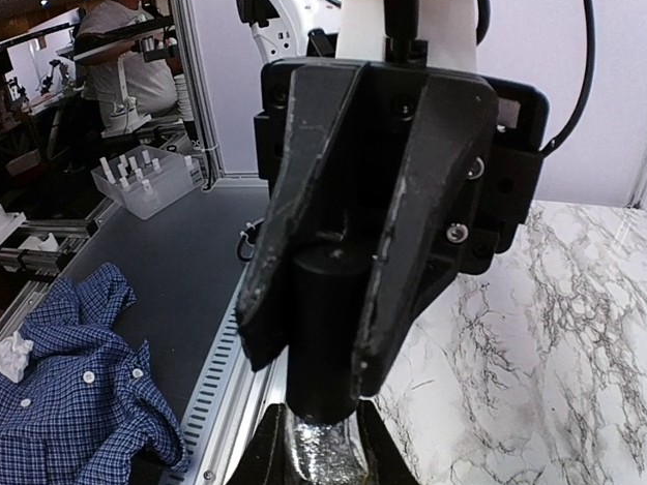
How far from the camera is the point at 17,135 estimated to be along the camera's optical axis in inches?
82.60

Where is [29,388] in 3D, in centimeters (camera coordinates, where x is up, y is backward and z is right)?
(-17.3, -29.4, -34.2)

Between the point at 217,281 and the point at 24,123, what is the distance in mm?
3037

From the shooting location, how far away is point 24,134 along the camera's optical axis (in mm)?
2190

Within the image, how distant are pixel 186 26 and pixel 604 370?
0.884 m

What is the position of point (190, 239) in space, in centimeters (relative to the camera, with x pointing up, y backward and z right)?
(0.5, -60.6, -23.5)

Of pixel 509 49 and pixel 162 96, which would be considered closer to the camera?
pixel 509 49

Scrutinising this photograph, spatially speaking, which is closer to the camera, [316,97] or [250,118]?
[316,97]

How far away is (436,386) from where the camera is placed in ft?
1.186

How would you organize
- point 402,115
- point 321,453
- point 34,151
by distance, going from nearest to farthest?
point 321,453
point 402,115
point 34,151

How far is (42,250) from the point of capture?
0.585 m

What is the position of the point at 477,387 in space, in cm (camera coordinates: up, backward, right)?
(-16.2, -35.3, 17.3)

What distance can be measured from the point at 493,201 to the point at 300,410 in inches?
3.61

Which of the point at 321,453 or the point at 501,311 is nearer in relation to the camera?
the point at 321,453

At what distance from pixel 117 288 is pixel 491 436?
54.5cm

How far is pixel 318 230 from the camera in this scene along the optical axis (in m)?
0.069

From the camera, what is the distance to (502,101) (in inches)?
3.94

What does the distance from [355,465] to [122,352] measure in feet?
1.237

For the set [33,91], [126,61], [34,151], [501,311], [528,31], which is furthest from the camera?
[33,91]

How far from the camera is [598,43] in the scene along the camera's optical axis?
0.480 m

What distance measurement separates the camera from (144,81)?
1.087 metres

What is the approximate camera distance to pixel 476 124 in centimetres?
7.6

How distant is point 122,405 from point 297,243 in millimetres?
351
